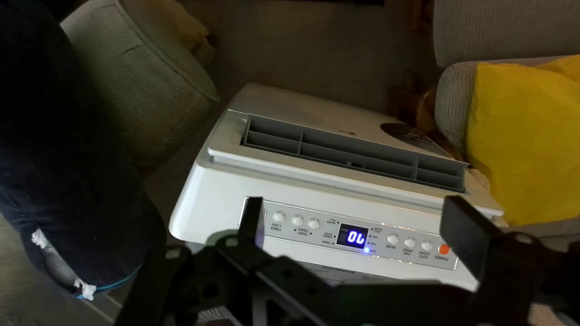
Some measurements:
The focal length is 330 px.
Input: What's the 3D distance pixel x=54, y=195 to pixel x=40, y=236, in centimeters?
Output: 7.3 cm.
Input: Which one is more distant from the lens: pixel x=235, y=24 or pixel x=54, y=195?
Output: Pixel x=235, y=24.
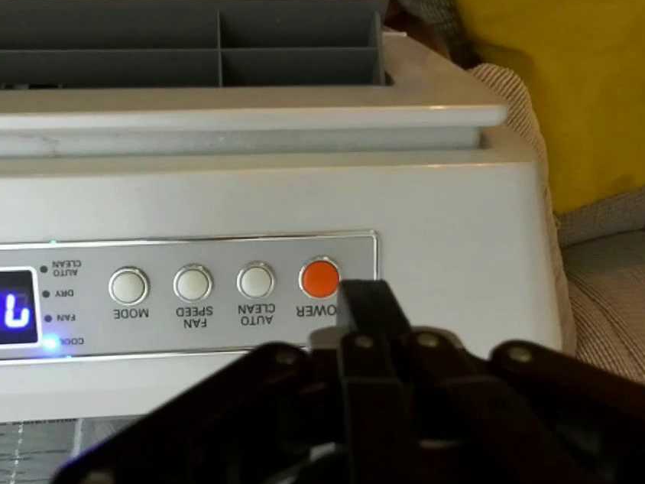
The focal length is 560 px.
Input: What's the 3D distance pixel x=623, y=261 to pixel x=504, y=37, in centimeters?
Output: 33.1 cm.
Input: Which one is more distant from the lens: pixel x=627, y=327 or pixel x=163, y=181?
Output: Pixel x=627, y=327.
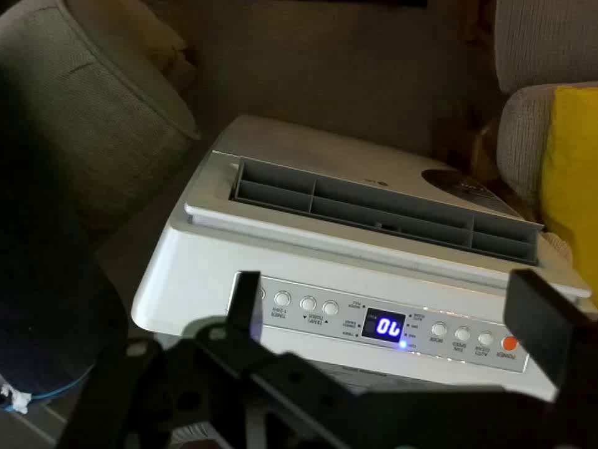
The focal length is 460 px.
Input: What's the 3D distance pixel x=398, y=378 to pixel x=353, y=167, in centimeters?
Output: 30.3 cm.
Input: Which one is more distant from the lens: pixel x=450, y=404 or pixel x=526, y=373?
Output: Pixel x=526, y=373.
